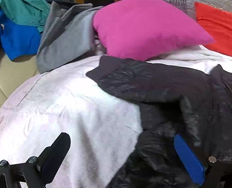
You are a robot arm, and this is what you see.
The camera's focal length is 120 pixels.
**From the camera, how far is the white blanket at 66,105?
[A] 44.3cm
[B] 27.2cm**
B

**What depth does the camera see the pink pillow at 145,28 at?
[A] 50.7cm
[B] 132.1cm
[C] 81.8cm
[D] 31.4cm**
D

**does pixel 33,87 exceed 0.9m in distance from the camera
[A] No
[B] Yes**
A

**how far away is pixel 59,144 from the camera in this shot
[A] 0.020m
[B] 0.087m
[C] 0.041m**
B

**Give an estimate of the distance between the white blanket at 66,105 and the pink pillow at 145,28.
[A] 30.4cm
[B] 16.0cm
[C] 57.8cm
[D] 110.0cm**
A

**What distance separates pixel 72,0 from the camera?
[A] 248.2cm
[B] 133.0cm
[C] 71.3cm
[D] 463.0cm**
C

